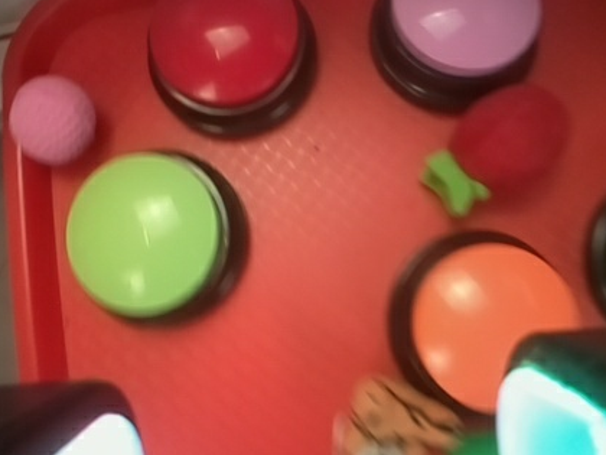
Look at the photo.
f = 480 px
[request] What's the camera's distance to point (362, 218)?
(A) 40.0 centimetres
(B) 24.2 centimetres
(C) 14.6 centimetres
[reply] B
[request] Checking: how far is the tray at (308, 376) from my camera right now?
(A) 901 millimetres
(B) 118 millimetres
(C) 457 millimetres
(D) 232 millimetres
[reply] D
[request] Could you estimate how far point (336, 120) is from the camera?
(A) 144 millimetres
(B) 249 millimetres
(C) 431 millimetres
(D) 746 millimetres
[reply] B
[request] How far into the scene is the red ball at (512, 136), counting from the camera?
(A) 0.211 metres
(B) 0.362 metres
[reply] A
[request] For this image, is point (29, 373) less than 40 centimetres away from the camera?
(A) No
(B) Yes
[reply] B
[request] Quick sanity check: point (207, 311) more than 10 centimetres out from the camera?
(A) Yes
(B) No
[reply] A
